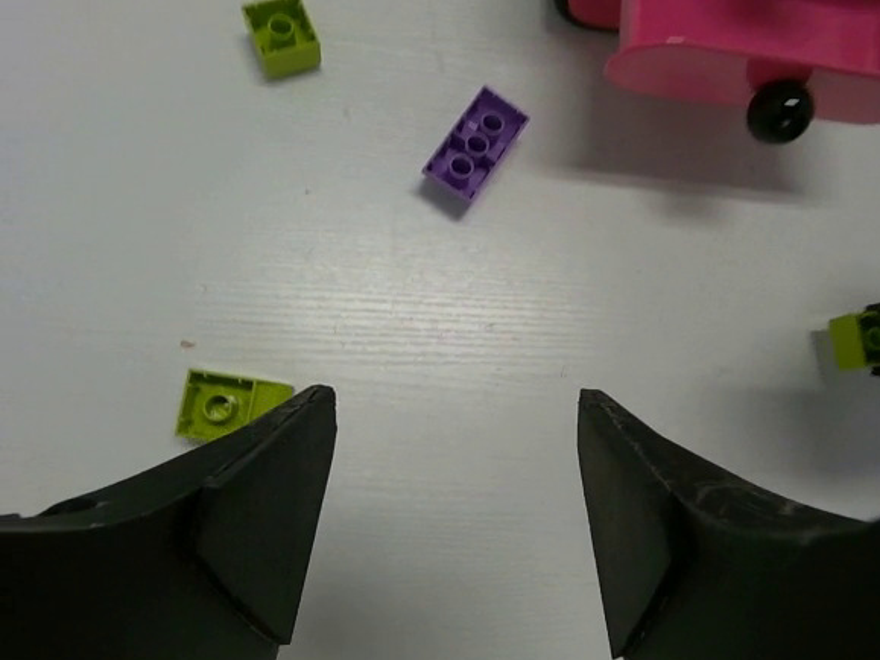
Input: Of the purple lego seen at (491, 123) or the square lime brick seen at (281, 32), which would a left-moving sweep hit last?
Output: the square lime brick
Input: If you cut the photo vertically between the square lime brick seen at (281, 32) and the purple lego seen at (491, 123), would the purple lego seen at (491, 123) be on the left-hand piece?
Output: no
